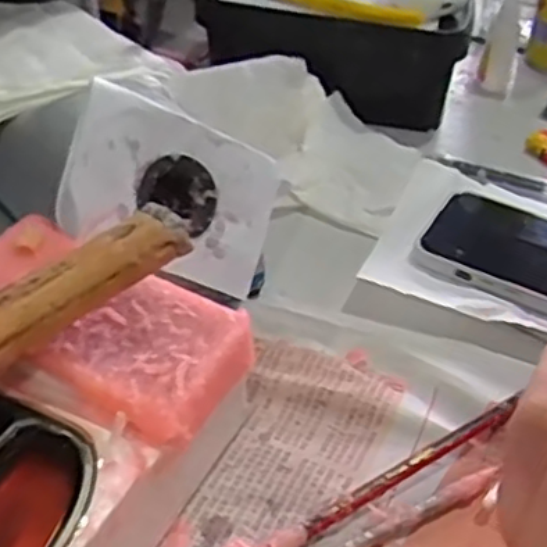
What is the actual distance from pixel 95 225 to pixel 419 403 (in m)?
0.169

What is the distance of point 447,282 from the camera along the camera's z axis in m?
0.442

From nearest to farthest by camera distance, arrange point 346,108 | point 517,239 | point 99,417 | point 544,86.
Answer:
point 99,417, point 517,239, point 346,108, point 544,86

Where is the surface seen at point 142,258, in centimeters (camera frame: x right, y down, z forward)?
(-4.7, -0.5, 30.2)

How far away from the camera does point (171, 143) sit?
0.390 meters

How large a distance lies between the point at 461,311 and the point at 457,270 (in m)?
0.032

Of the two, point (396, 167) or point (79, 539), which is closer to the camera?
point (79, 539)

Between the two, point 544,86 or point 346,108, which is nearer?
point 346,108

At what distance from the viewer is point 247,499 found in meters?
0.339

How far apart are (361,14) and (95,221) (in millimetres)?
277

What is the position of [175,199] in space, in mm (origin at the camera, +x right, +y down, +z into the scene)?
(-48, -36, 416)

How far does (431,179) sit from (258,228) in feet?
0.487

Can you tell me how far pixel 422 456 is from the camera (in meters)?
0.344

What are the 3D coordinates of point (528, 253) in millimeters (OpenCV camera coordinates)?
(144, -12, 456)

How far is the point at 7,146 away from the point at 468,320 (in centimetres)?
25.7

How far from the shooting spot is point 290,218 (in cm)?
50.8

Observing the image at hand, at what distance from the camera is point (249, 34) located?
58.8 cm

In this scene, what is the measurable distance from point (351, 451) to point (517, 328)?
4.64 inches

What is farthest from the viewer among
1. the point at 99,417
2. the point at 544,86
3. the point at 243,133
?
the point at 544,86

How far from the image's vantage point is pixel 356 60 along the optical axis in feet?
1.931

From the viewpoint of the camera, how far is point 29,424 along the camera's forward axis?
0.300 m

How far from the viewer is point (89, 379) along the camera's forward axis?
0.304 meters

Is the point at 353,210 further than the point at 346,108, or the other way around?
the point at 346,108
